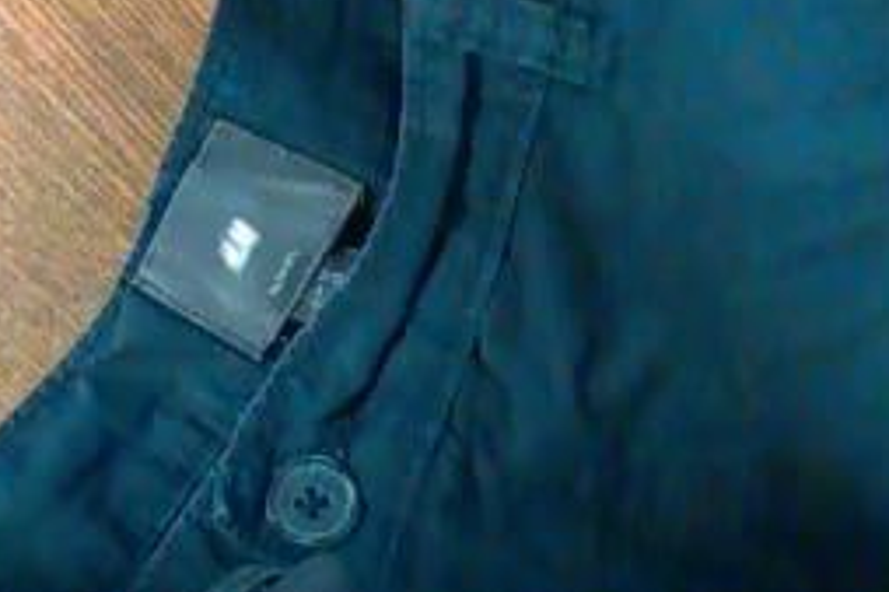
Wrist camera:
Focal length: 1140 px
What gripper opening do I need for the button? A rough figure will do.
Probably around 2 cm.
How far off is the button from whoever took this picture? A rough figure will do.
23 cm from the camera.
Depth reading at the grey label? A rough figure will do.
It's roughly 22 cm from the lens.
